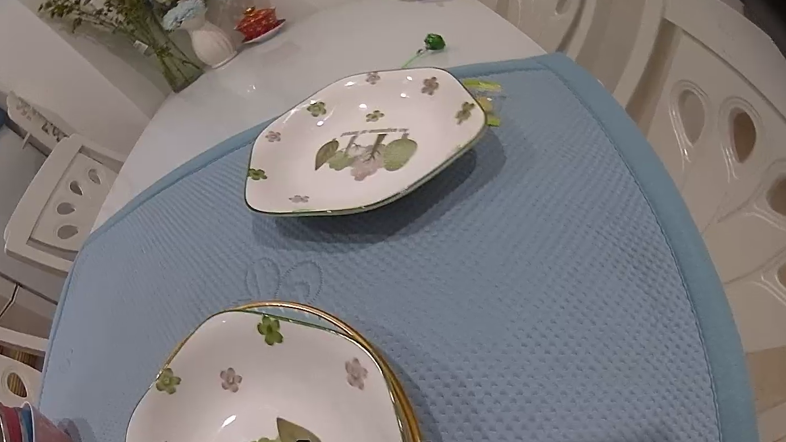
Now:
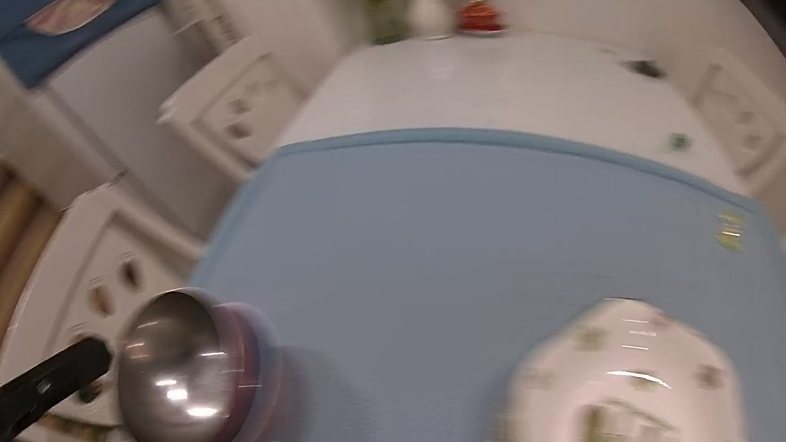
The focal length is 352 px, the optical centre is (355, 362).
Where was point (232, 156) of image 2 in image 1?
[67, 257]
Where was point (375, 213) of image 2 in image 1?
[115, 283]
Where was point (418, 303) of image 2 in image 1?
[125, 357]
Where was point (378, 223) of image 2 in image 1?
[115, 292]
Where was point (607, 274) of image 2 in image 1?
[266, 252]
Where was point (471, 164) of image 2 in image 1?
[180, 199]
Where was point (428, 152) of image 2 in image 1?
[157, 203]
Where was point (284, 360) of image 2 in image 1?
[74, 429]
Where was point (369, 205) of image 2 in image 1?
[114, 277]
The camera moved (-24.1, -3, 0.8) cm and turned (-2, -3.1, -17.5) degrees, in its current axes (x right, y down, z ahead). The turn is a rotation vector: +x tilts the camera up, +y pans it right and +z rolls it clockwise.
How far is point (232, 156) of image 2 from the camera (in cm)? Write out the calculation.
In image 1: (67, 257)
Lens distortion: too large to triangulate
Depth ≈ 50.7 cm
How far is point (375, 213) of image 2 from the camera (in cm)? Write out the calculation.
In image 1: (115, 283)
Lens distortion: too large to triangulate
Depth ≈ 33.8 cm
